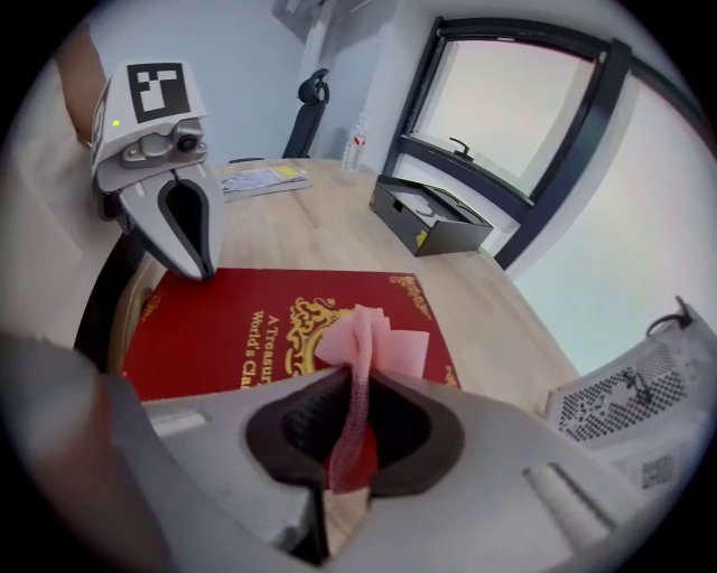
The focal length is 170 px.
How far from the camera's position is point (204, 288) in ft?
0.401

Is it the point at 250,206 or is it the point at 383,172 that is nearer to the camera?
the point at 250,206

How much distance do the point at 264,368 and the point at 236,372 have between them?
0.80 inches

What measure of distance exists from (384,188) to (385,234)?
4.38 inches

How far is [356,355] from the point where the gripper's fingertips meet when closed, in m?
0.008

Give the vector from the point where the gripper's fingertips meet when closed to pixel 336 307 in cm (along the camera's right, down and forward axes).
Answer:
(-1.3, -3.4, 3.6)

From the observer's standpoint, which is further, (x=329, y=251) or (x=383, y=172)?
(x=383, y=172)

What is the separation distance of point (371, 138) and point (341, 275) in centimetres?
108.8

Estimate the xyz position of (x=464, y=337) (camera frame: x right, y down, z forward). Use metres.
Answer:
(0.149, 0.076, 0.213)

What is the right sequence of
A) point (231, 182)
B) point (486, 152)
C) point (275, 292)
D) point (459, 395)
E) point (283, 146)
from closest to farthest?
1. point (459, 395)
2. point (275, 292)
3. point (231, 182)
4. point (486, 152)
5. point (283, 146)

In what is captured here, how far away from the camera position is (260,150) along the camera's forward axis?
1.208 meters

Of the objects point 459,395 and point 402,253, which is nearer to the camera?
point 459,395

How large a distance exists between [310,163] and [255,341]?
2.425 feet

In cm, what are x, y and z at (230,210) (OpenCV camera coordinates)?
(-26.7, -15.3, 28.2)

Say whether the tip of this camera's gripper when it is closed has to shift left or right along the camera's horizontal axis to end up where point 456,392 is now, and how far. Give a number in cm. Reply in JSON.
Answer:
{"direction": "right", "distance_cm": 5.4}

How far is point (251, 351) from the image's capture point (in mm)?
105

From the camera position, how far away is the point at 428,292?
0.253 meters

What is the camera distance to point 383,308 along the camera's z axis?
151mm

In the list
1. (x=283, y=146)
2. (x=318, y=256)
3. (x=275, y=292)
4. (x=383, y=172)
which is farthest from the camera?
(x=283, y=146)

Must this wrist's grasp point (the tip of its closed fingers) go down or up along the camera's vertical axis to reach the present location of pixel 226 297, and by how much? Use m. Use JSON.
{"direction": "up", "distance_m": 0.042}

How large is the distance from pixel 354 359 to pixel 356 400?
1.03 inches

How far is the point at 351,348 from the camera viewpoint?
11.4cm

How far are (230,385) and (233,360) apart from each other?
18 mm

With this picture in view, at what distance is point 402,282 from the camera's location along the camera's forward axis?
0.177m

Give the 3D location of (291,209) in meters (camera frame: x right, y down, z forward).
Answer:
(-0.142, -0.156, 0.321)

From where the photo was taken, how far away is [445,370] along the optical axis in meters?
0.129

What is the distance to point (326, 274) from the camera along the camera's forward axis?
0.538ft
